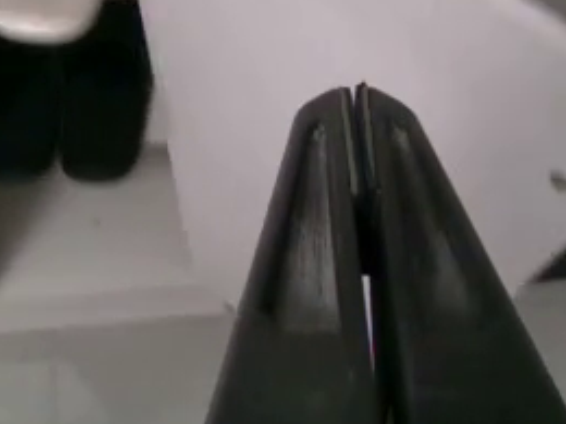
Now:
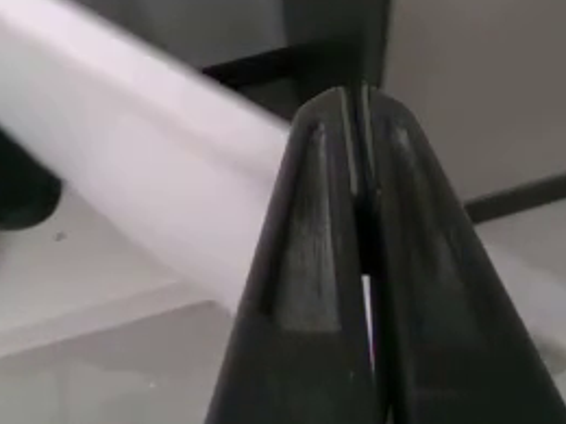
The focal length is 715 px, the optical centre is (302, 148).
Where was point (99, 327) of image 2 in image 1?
[104, 322]
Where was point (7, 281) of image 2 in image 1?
[40, 254]
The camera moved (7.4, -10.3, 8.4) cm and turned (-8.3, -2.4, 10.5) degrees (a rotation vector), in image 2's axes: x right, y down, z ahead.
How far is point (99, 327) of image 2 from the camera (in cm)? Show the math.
In image 1: (104, 322)
Lens distortion: small
Without the rotation = (104, 322) rotated by (8.3, 2.4, -10.5) degrees = (165, 244)
Shift in y = 244 - 327 = -83 px
Pixels from centre = 244 - 148 = 96 px
Depth = (focal length * move down - pixels from centre * move ahead) / shift = (715 * (-10.3) - 96 * 8.4) / (-83) = (-7364.5 - 806.4) / (-83) = -8170.9 / (-83) = 98.4 cm
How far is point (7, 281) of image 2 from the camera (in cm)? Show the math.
In image 1: (40, 254)
Lens distortion: small
Without the rotation = (40, 254) rotated by (8.3, 2.4, -10.5) degrees = (91, 191)
Shift in y = 191 - 281 = -90 px
Pixels from centre = 191 - 148 = 43 px
Depth = (focal length * move down - pixels from centre * move ahead) / shift = (715 * (-10.3) - 43 * 8.4) / (-90) = (-7364.5 - 361.2) / (-90) = -7725.7 / (-90) = 85.8 cm
